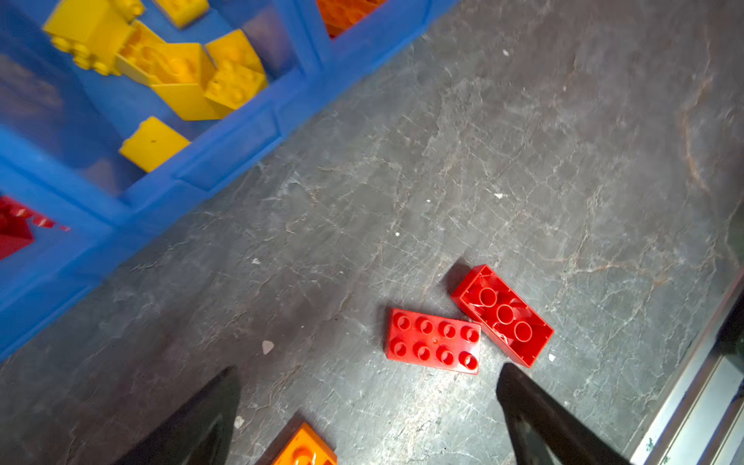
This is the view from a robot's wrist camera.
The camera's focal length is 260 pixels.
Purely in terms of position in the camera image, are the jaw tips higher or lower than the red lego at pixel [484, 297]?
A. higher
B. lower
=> B
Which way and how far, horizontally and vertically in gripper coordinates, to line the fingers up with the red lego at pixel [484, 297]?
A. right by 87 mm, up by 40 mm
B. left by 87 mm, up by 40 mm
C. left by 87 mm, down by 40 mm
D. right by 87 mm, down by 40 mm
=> D
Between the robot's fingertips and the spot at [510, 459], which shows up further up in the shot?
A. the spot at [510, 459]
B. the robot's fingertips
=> B
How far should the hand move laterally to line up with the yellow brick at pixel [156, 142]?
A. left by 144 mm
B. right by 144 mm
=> A
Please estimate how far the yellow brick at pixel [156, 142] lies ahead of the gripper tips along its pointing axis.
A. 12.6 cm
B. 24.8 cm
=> A
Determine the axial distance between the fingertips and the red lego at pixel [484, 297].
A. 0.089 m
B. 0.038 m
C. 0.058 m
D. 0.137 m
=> A
